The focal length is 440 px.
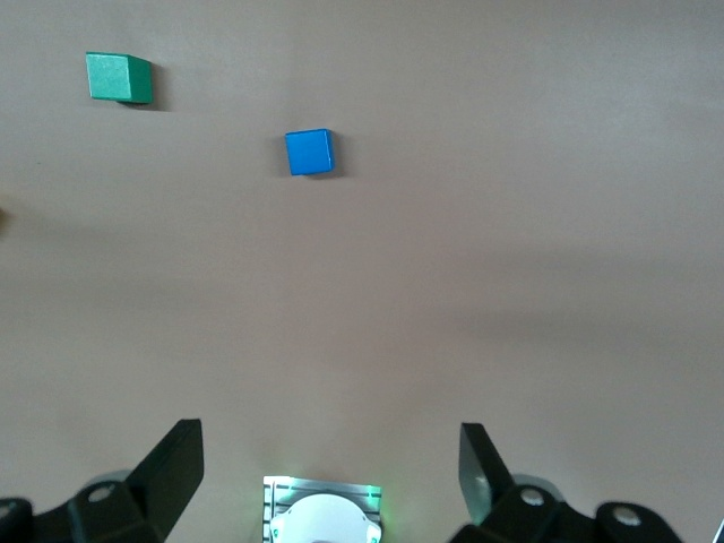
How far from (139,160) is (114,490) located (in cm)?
56.3

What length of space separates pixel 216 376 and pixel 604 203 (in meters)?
0.608

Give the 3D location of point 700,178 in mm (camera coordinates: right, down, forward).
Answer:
(438, -124, 566)

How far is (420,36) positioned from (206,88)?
27.2 cm

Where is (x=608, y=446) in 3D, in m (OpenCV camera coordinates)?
(0.388, 0.276, 0.692)

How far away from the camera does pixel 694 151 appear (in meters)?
0.556

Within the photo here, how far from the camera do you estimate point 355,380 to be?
667 millimetres

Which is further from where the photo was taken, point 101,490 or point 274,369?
point 274,369

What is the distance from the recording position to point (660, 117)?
1.787 ft

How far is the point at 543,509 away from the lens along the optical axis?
0.100 m

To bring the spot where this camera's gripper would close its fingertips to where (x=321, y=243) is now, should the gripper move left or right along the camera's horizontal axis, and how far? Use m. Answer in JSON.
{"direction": "left", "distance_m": 0.048}

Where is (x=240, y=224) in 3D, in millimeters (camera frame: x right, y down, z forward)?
(-170, -67, 598)

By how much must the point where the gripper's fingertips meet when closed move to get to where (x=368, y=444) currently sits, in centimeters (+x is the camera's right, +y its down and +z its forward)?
(1.6, 21.4, 53.8)

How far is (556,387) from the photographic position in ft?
2.176

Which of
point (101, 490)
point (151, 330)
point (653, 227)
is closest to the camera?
point (101, 490)

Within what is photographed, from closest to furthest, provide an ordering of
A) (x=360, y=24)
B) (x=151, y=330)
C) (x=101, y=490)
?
(x=101, y=490), (x=360, y=24), (x=151, y=330)

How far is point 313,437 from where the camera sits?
70.0 cm

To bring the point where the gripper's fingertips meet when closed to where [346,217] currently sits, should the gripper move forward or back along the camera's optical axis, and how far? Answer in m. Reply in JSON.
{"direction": "forward", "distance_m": 0.428}

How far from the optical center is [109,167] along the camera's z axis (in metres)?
0.579

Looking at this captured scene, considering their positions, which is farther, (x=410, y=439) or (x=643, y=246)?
(x=410, y=439)

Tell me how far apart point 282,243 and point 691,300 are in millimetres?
584

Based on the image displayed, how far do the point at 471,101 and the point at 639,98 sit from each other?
0.686 feet

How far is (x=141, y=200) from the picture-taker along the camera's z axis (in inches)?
23.27

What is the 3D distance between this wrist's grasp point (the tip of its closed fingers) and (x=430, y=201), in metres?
0.458

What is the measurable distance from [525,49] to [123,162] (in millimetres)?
531

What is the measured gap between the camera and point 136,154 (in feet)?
1.878

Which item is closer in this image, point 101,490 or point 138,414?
point 101,490
